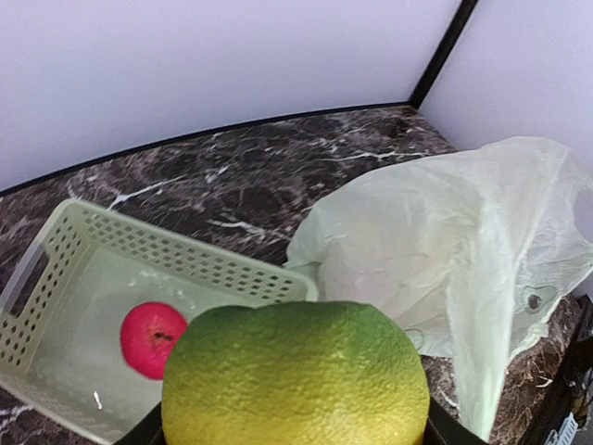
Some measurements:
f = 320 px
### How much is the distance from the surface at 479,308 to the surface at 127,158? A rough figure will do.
49 cm

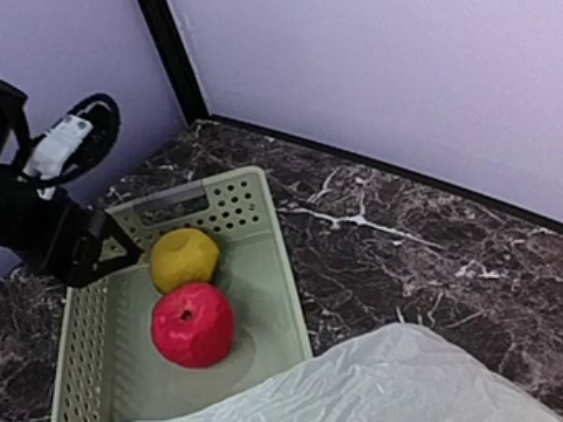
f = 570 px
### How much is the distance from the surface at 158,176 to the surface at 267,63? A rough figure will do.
22 cm

